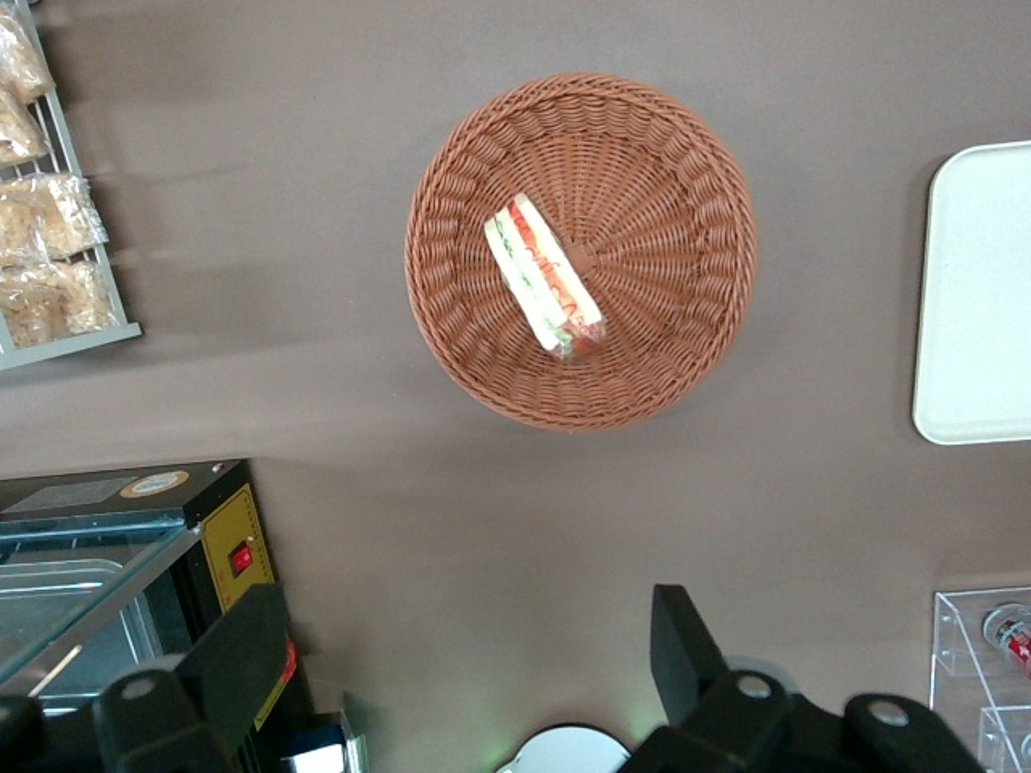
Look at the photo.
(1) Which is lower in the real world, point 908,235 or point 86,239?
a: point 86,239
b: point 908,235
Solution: b
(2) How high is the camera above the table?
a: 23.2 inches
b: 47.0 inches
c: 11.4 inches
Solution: a
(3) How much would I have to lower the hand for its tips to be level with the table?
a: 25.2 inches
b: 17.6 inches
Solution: b
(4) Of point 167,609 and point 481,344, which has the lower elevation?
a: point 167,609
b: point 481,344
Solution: b
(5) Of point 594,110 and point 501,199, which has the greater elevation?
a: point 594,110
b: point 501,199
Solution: a
